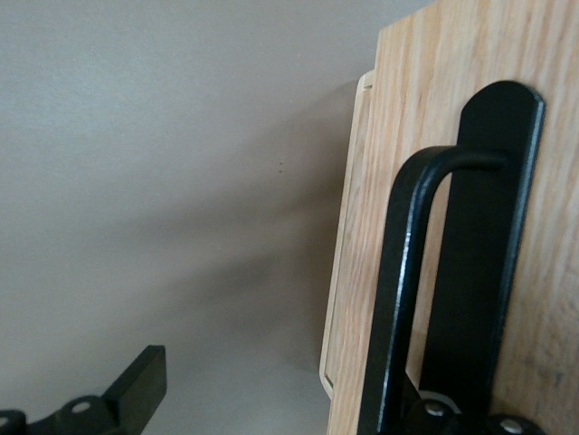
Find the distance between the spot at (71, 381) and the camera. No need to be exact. 32 centimetres
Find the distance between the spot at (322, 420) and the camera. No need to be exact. 42 centimetres
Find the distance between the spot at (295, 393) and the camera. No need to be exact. 40 centimetres
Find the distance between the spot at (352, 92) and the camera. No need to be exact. 34 centimetres
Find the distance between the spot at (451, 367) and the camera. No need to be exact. 12 centimetres
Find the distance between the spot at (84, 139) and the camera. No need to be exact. 28 centimetres
